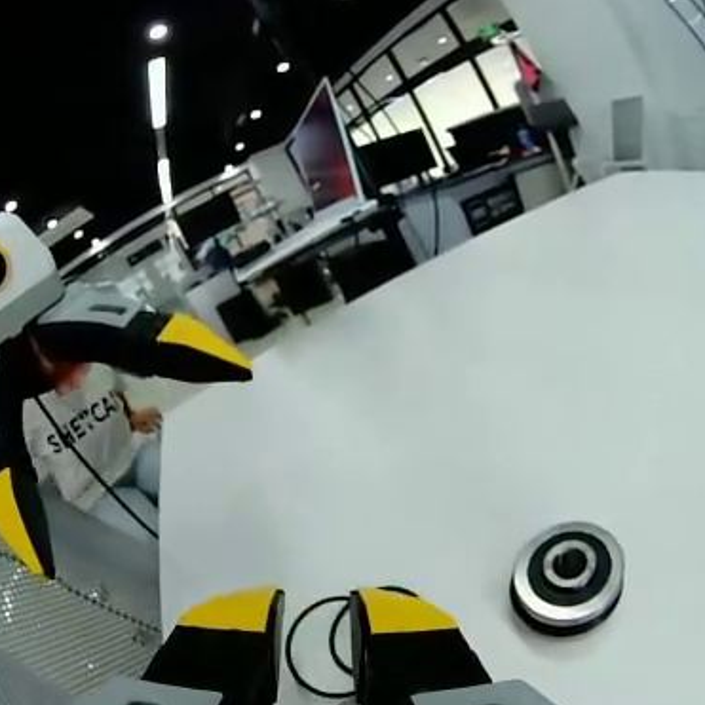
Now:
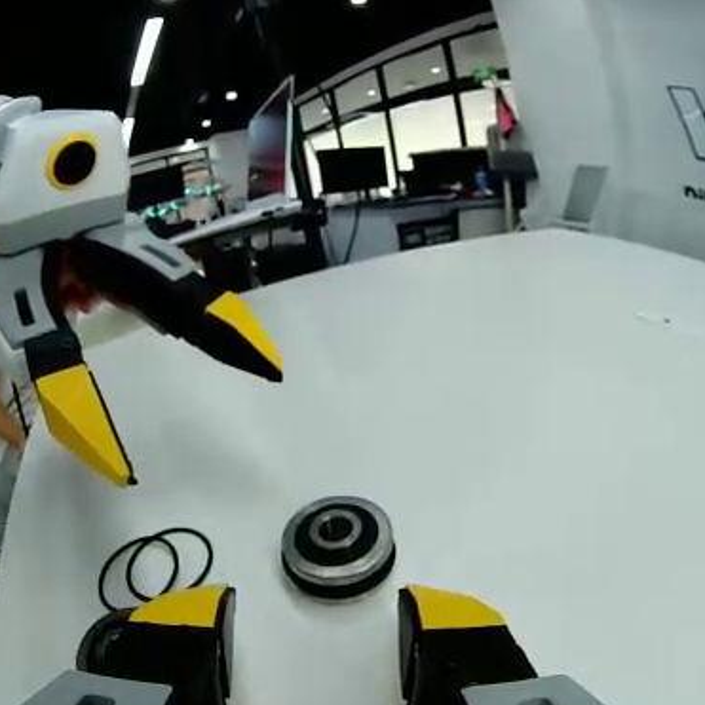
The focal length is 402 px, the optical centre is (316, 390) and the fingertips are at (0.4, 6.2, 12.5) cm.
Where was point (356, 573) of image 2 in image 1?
[590, 612]
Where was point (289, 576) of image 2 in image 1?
[519, 615]
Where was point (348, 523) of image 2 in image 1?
[583, 557]
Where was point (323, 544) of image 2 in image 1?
[558, 581]
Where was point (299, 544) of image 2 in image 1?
[532, 581]
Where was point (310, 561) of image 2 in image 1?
[543, 599]
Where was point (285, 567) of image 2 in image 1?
[515, 605]
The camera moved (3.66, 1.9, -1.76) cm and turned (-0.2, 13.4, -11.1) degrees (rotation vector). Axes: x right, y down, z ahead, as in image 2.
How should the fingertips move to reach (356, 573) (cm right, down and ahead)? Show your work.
In image 1: (590, 612)
Lens distortion: too large to triangulate
Depth ≈ 12.5 cm
Right of the camera ≈ 1.3 cm
Down from the camera ≈ 6.1 cm
Offset = (right, down, depth) - fingertips = (1.3, 6.1, 12.5) - (0.4, 6.2, 12.5) = (0.9, -0.1, 0.0) cm
Is that point where the fingertips would close? yes
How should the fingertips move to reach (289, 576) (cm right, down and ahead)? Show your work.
In image 1: (519, 615)
Lens distortion: too large to triangulate
Depth ≈ 13.8 cm
Right of the camera ≈ -1.0 cm
Down from the camera ≈ 6.9 cm
Offset = (right, down, depth) - fingertips = (-1.0, 6.9, 13.8) - (0.4, 6.2, 12.5) = (-1.4, 0.7, 1.3) cm
Is that point where the fingertips would close? maybe
